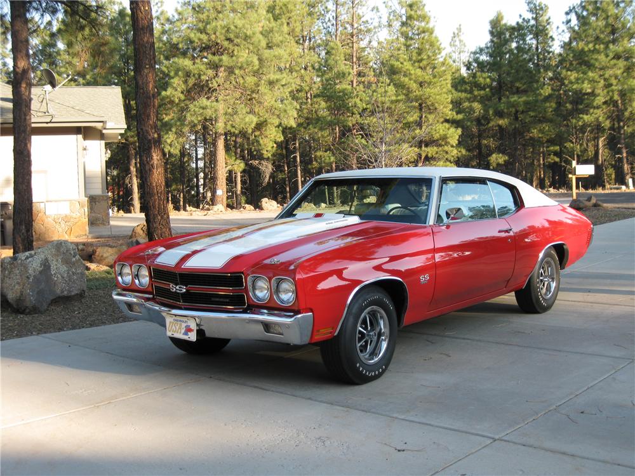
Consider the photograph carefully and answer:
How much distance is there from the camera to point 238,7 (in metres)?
33.3

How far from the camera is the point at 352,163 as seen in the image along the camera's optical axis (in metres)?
36.7

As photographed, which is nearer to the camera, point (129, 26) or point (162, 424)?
point (162, 424)

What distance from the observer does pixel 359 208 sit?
230 inches

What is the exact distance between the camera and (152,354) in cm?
574

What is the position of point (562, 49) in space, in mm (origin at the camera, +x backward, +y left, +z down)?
(-55719, -20954, -16171)

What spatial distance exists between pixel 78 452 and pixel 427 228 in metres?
3.06

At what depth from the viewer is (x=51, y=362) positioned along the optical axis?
5543mm

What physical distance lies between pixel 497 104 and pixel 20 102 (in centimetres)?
4436

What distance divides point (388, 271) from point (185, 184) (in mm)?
52869

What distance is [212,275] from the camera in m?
4.52

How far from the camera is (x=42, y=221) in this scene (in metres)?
16.8

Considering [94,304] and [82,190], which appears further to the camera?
[82,190]

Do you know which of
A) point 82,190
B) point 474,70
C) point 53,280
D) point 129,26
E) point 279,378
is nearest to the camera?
point 279,378

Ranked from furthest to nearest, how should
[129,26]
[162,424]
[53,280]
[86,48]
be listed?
[129,26]
[86,48]
[53,280]
[162,424]

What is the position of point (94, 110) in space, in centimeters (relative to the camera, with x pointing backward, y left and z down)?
(-2334, 800, -459)

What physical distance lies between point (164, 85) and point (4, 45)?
24.9m

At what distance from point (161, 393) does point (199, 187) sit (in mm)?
57172

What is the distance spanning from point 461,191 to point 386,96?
29939 mm

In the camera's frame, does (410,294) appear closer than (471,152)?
Yes

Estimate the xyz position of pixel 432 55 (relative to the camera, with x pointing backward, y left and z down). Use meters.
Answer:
(-41.44, -7.30, -11.62)

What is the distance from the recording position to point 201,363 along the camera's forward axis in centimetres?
542

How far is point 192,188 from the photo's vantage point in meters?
64.4
